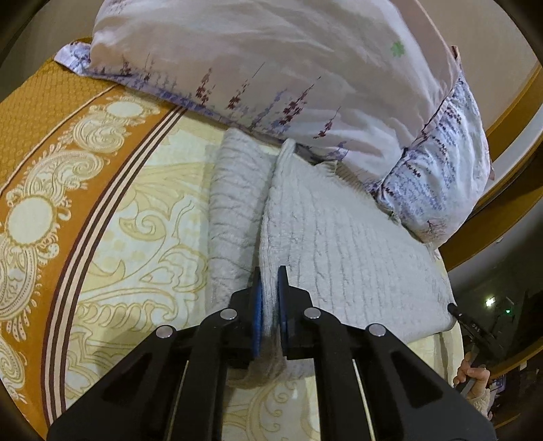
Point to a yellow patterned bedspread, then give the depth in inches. [135, 237], 4.3 in
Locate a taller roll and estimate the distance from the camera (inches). Not found.
